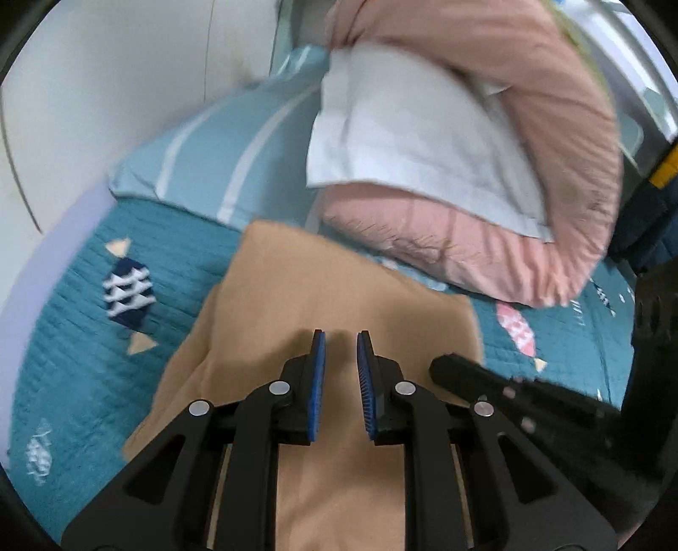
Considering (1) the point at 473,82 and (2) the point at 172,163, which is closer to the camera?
(1) the point at 473,82

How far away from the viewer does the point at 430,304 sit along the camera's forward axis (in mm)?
179

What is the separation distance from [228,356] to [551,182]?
0.402m

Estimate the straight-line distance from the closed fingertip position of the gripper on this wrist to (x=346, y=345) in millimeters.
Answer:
26

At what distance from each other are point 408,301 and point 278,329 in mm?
88

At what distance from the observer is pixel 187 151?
28.9cm

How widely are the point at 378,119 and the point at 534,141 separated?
21.0 centimetres

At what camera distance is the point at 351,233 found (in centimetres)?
31.0

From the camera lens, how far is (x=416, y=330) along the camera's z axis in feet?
0.549

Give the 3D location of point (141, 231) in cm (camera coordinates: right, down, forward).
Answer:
(-26.4, -5.7, 27.3)

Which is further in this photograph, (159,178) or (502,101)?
(159,178)

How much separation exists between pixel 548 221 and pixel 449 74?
24.2 cm

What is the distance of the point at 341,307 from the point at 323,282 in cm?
2.1

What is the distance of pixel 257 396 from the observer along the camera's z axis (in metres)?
0.071

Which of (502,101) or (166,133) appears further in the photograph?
(166,133)

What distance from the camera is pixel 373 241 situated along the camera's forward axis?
31.0 cm

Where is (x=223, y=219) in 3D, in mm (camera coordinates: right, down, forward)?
(-152, -72, 314)

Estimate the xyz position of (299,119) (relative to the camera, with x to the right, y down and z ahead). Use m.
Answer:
(-0.061, -0.236, 0.349)

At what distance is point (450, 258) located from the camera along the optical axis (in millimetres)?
300

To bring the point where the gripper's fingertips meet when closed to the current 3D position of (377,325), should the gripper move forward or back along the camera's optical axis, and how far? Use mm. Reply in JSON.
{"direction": "forward", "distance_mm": 33}

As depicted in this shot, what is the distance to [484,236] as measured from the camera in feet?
0.923

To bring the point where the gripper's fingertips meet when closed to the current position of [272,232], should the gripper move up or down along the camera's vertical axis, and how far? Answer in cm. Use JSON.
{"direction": "up", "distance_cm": 6.5}

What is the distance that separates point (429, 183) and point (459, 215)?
2.33 inches

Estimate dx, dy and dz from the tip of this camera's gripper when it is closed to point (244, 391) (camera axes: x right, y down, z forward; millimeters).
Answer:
(-53, 31, -2)

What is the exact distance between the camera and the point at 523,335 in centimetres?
32.1
